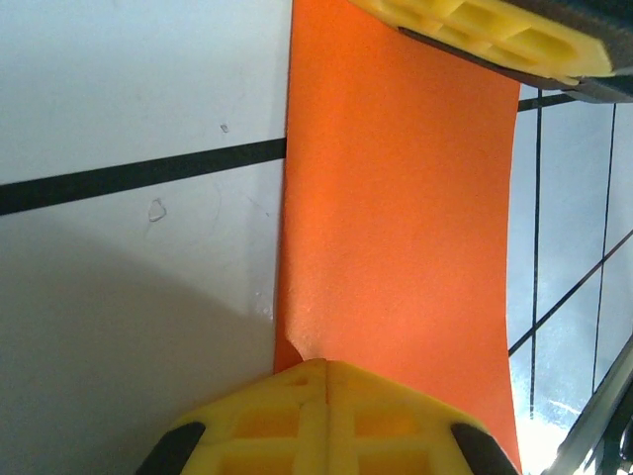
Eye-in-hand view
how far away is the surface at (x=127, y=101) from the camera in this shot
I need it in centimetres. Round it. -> ~6 cm
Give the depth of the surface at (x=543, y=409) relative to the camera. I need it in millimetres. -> ~205 mm
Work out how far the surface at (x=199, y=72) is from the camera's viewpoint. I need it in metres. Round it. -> ~0.07 m
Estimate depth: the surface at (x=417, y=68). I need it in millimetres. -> ~102 mm
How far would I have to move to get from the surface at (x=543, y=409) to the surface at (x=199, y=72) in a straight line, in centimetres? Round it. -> ~23 cm
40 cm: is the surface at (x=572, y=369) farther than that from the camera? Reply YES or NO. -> NO
